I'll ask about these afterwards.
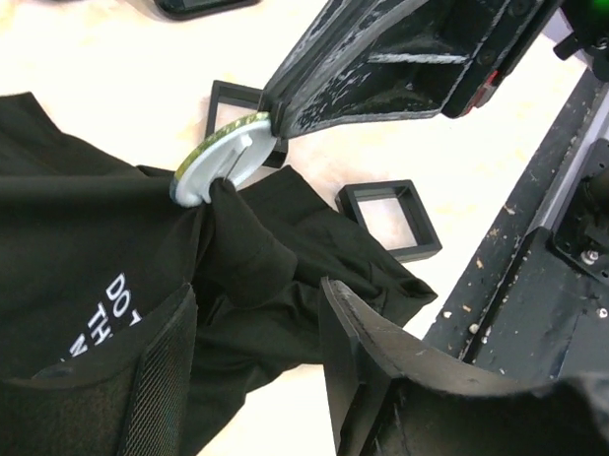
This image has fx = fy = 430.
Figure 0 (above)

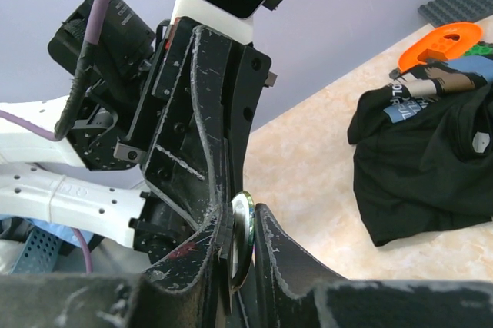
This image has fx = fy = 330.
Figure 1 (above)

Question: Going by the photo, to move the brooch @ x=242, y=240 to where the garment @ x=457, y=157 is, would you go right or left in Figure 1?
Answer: Right.

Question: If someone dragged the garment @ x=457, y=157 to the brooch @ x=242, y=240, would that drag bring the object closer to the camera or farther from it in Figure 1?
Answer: Closer.

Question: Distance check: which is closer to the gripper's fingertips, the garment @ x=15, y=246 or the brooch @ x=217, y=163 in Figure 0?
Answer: The brooch.

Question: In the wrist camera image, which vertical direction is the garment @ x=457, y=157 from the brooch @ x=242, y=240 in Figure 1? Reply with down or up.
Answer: Up.

